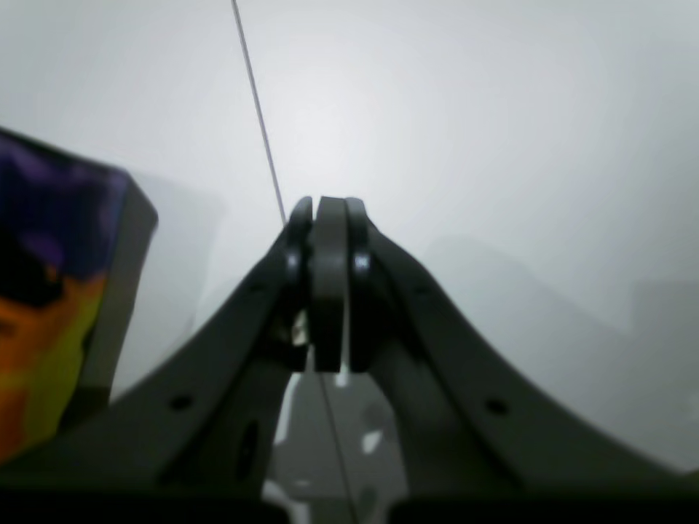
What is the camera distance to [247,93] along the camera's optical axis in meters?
0.170

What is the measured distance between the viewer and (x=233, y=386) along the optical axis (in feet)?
0.199

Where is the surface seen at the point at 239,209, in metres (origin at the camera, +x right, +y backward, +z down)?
(-0.048, -0.173, -0.023)

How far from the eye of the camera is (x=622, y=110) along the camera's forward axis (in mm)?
174

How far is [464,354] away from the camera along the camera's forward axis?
68 mm

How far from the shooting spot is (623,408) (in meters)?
0.182

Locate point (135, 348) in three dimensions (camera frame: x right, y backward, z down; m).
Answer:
(-0.097, -0.177, 0.039)

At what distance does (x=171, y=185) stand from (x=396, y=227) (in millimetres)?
100

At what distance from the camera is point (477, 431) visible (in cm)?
5.4

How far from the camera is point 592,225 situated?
0.177m

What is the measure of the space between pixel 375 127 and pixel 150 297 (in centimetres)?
12.4

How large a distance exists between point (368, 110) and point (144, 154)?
3.89 inches

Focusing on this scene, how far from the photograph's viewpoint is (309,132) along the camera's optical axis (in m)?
0.171

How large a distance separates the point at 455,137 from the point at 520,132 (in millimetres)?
28

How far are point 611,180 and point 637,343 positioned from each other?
73 mm

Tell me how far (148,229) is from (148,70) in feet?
0.224

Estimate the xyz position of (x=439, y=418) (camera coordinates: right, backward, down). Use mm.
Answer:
(14, -65, 25)

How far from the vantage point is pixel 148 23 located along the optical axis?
168mm
